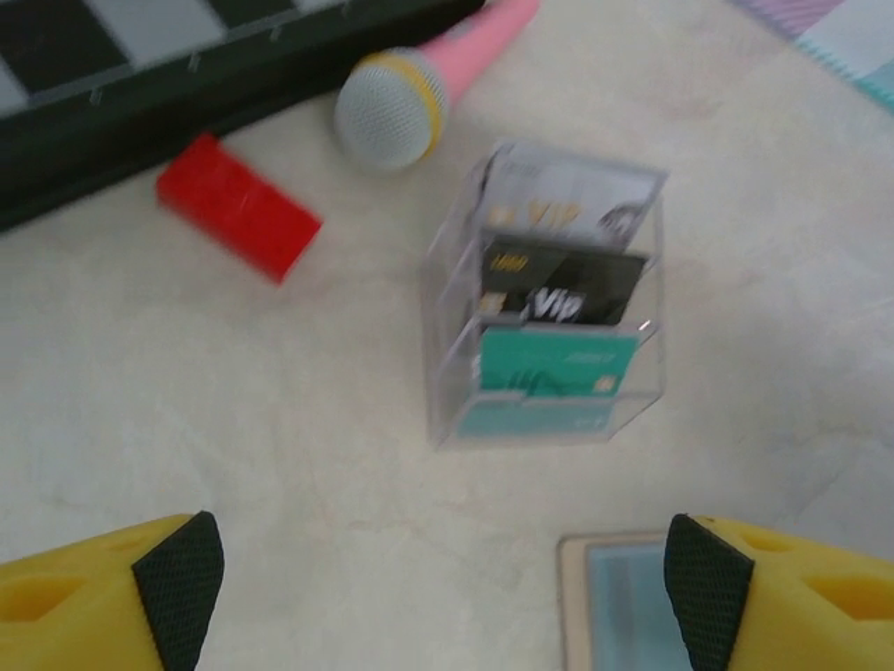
fingertip plane to the teal card near column 545, row 364: 154 millimeters
lateral correction for the teal card near column 545, row 364: right
